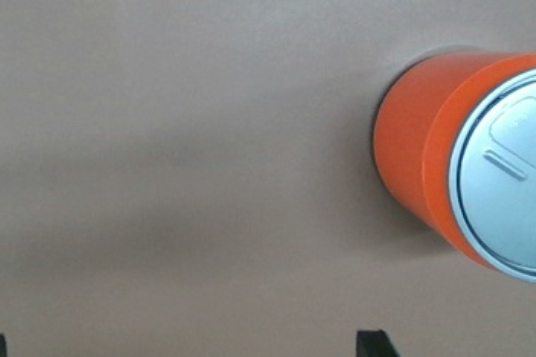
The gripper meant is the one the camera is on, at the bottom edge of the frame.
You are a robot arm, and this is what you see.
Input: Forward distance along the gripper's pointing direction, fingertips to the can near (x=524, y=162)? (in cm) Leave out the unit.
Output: 26.5
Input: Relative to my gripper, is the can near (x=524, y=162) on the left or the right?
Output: right
